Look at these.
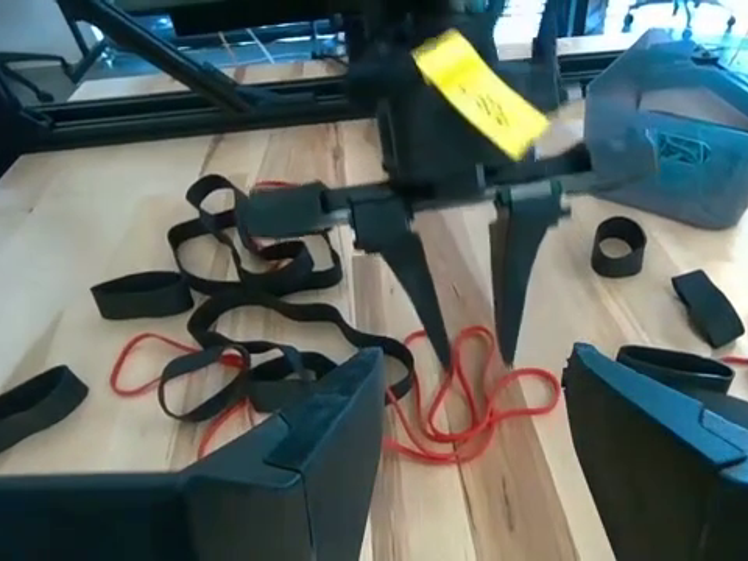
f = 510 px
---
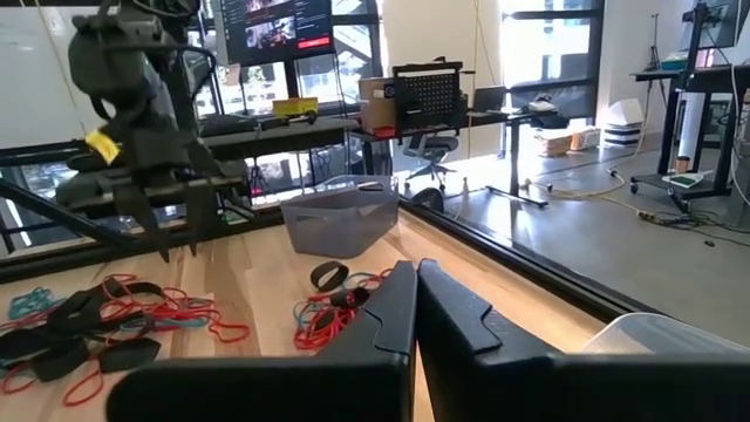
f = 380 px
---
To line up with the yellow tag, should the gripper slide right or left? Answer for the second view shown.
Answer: left
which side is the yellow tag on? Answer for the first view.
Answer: right
